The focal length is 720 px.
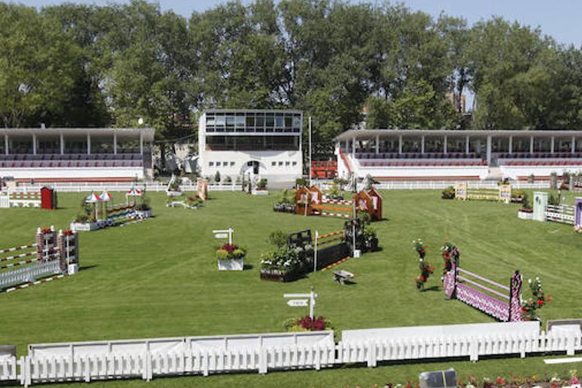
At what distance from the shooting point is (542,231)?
124 ft

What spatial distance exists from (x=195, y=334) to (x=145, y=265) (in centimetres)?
995

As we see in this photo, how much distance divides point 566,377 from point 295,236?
44.5 ft

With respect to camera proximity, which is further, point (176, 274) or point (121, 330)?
point (176, 274)

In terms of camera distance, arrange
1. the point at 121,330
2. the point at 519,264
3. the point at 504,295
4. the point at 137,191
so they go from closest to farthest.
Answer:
1. the point at 121,330
2. the point at 504,295
3. the point at 519,264
4. the point at 137,191

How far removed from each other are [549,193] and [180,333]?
44231mm

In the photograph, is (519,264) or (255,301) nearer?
(255,301)

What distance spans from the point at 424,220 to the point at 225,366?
27.4 meters

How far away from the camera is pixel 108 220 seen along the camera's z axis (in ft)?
129

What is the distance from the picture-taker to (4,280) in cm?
2466

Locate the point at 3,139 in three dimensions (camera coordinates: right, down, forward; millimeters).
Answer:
(-30666, -5807, 76511)

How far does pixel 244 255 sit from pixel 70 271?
6686mm

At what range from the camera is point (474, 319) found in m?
21.1

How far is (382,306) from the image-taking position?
22470 millimetres

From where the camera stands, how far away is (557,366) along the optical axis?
16.9 meters

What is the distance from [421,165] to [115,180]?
31826 millimetres

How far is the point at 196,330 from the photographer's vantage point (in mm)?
19464

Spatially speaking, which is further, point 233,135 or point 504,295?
point 233,135

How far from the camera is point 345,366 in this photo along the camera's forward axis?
16.9 metres

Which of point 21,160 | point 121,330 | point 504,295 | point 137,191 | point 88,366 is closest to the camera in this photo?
point 88,366

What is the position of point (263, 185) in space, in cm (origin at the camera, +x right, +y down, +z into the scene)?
(-233, -65, 6104)

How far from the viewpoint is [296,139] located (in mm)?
79848

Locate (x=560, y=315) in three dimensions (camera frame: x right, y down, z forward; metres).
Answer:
(8.12, 3.68, 21.47)
